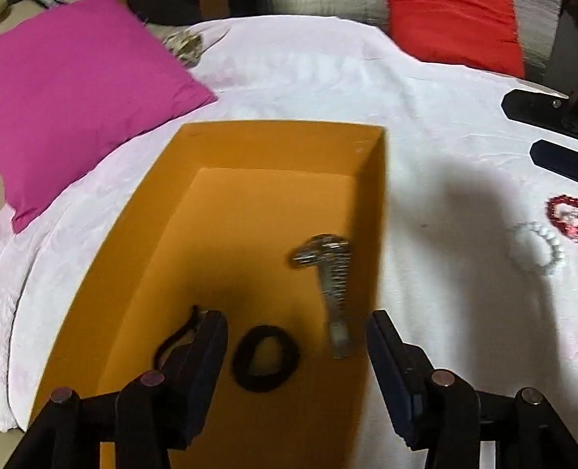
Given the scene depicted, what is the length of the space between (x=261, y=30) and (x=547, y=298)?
66.7 centimetres

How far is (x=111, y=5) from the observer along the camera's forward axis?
420 millimetres

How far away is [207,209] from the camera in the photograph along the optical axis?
29.7 centimetres

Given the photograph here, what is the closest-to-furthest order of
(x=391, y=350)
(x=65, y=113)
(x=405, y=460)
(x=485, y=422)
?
(x=485, y=422) < (x=391, y=350) < (x=405, y=460) < (x=65, y=113)

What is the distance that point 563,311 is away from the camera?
187 mm

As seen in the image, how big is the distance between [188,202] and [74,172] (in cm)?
21.9

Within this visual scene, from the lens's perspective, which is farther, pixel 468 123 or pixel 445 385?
pixel 468 123

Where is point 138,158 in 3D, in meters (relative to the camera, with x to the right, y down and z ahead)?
(-0.209, -0.106, 0.398)

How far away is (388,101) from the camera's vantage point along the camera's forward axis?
42.6 cm

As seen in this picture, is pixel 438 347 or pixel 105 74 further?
pixel 105 74

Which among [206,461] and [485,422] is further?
[206,461]

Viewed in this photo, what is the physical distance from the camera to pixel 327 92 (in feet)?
1.54

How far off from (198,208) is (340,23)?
1.793ft

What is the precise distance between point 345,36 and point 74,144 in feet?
1.71

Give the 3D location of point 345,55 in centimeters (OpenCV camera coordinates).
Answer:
(10.3, -33.2, 51.6)

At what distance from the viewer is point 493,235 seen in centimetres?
24.7

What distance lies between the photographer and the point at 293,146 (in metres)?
0.29

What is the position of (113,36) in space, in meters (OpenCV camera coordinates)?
(-0.298, -0.336, 0.401)

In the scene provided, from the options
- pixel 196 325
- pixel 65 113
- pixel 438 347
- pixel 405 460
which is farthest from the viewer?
pixel 65 113

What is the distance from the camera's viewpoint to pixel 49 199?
355 mm

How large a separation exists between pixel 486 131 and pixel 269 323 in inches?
14.77

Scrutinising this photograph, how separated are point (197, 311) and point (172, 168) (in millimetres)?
142

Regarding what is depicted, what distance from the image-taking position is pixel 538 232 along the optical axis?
9.44 inches
